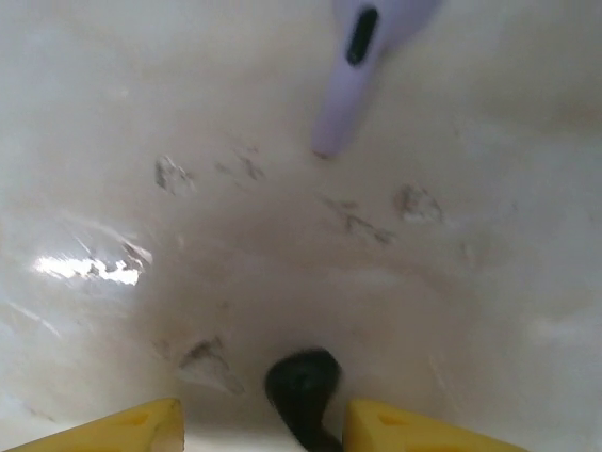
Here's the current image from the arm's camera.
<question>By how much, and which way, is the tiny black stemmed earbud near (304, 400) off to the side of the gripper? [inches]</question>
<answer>Right: 0.3 inches.</answer>
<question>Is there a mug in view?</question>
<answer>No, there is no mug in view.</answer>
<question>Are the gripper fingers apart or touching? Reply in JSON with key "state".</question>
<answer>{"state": "apart"}</answer>
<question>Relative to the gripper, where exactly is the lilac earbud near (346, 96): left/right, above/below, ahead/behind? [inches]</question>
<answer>Right: 0.5 inches, up: 2.6 inches, forward: 0.1 inches.</answer>
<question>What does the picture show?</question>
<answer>A lilac earbud and a dark, stemmed earbud-like object lie on a scuffed, pale, shiny surface, with two yellow gripper fingers at the bottom edge.</answer>
